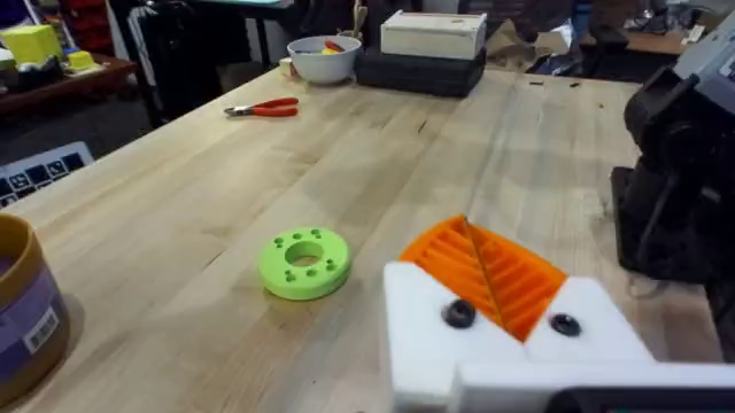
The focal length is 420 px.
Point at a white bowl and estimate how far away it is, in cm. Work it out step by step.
Pixel: (325, 69)
Endpoints: (292, 59), (354, 59)
Size in pixels = 354 − 292 = 62 px
Actual size ≈ 12.4 cm
Depth = focal length × actual size / size in pixels = 420 × 12.4 / 62 = 84.0 cm
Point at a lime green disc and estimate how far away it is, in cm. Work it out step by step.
Pixel: (304, 259)
Endpoints: (260, 263), (349, 263)
Size in pixels = 349 − 260 = 89 px
Actual size ≈ 8.5 cm
Depth = focal length × actual size / size in pixels = 420 × 8.5 / 89 = 40.1 cm
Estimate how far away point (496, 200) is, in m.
0.507
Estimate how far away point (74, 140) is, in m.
2.932
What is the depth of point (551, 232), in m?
0.452
